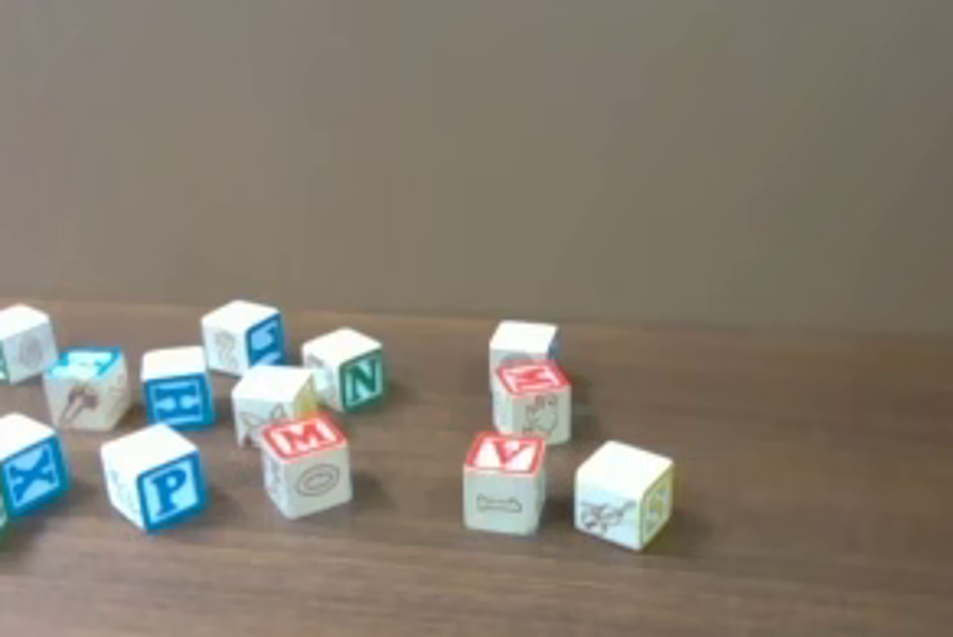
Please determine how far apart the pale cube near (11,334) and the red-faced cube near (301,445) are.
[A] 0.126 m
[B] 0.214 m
B
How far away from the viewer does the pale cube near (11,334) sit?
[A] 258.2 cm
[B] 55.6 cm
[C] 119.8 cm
B
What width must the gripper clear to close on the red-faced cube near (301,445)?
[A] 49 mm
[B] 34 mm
B
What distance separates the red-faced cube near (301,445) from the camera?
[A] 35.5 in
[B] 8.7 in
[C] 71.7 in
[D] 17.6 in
D
